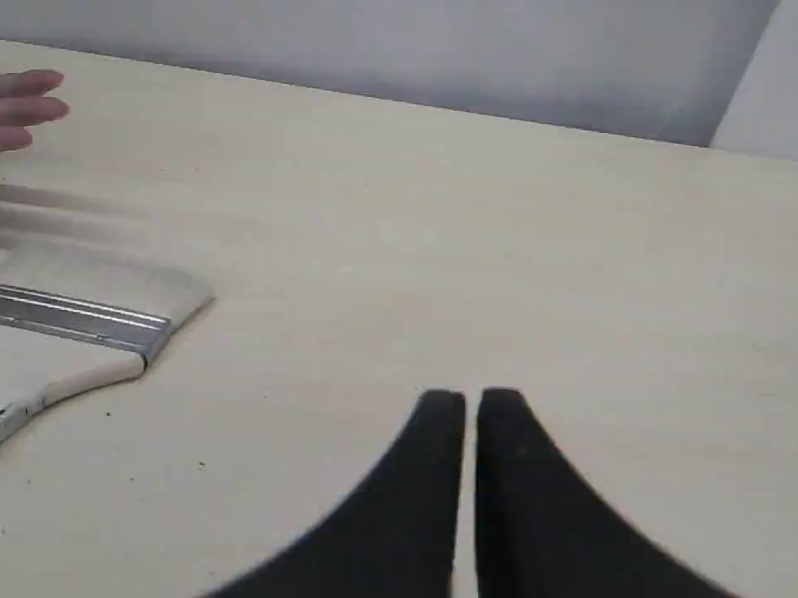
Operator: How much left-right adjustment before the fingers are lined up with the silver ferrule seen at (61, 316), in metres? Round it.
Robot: 0.20 metres to the left to line up with the silver ferrule seen at (61, 316).
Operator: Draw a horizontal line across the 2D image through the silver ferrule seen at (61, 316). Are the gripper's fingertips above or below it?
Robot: In the 2D image, the gripper's fingertips are below the silver ferrule seen at (61, 316).
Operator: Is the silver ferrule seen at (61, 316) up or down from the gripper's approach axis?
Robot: For pointing at the silver ferrule seen at (61, 316), the required vertical shift in the gripper's frame is down.
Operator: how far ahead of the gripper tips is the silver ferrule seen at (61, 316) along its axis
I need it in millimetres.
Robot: Estimated 227 millimetres.
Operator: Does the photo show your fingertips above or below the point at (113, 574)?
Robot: The fingertips appear above the point at (113, 574) in the photo.
